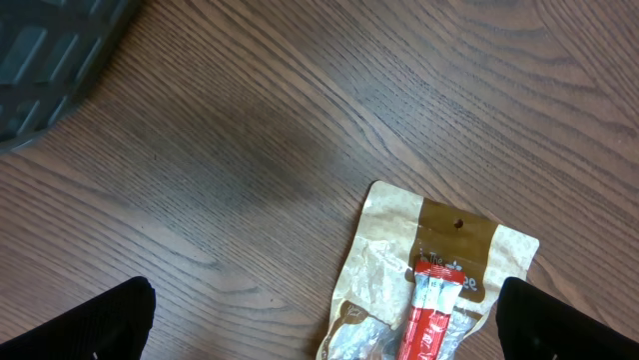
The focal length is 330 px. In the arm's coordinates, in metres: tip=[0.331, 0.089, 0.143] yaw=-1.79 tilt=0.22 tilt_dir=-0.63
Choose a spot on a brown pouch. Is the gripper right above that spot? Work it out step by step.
Brown pouch: pixel (411, 228)
Where the gripper would land: (301, 176)
Error right in the picture ≈ 0.085 m
Error up in the picture ≈ -0.040 m
Picture right, in the arm's axes = (cos(yaw), sin(yaw)) = (cos(-1.79), sin(-1.79)) = (-0.217, -0.976)
Picture up, in the arm's axes = (-sin(yaw), cos(yaw)) = (0.976, -0.217)
Move = error right × picture right + error up × picture up = 0.085 × (-0.217, -0.976) + (-0.040) × (0.976, -0.217) = (-0.057, -0.074) m
Target = tip + move = (0.331, 0.089) + (-0.057, -0.074) = (0.274, 0.015) m
Length of the move = √((-0.057)² + (-0.074)²) = 0.093 m
Lined up (within 0.02 m)? 0.093 ≥ 0.02, so no
